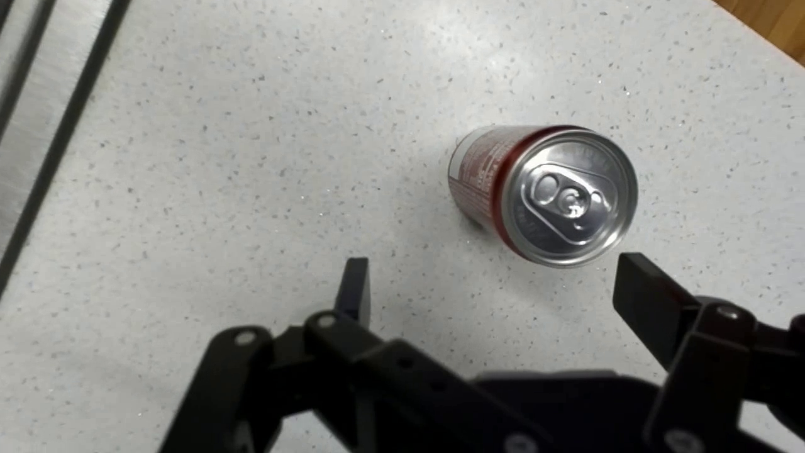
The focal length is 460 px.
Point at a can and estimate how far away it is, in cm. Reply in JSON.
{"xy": [543, 180], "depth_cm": 17.4}
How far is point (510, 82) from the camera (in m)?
0.267
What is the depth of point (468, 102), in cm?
26.6
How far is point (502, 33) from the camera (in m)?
0.261
